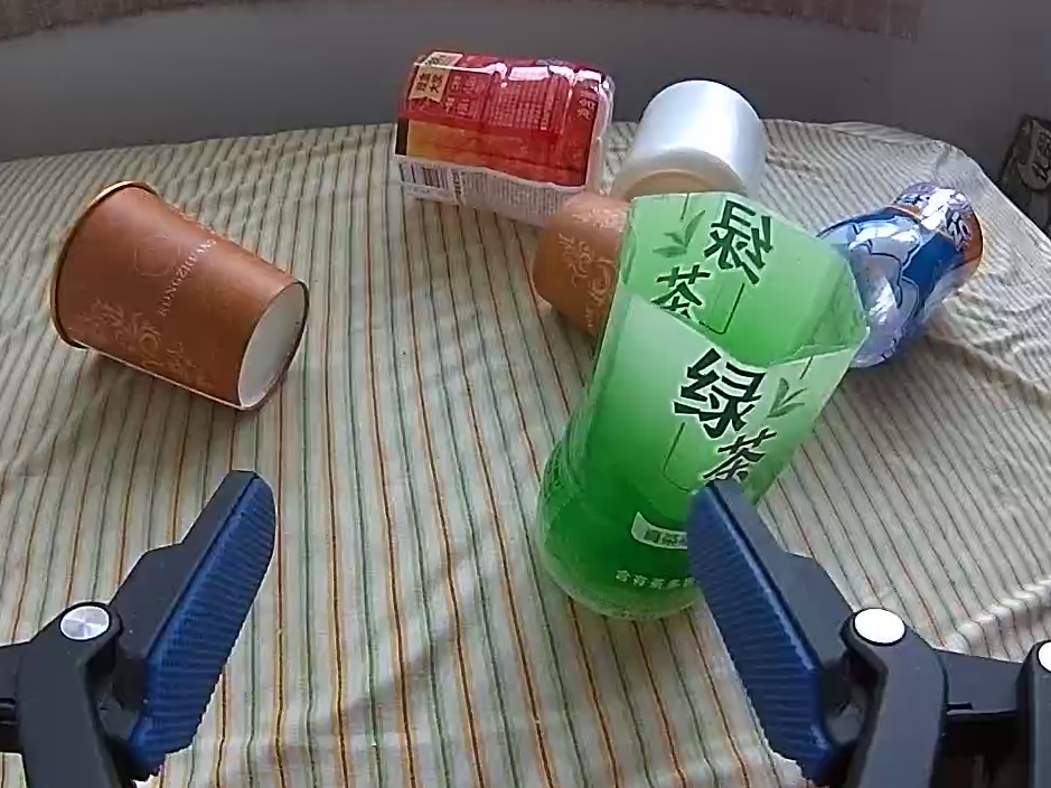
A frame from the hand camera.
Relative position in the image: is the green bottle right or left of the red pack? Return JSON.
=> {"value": "right"}
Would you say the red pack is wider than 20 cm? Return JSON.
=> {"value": false}
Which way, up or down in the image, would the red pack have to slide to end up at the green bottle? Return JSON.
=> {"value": "down"}
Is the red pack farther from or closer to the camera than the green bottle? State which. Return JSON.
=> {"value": "farther"}
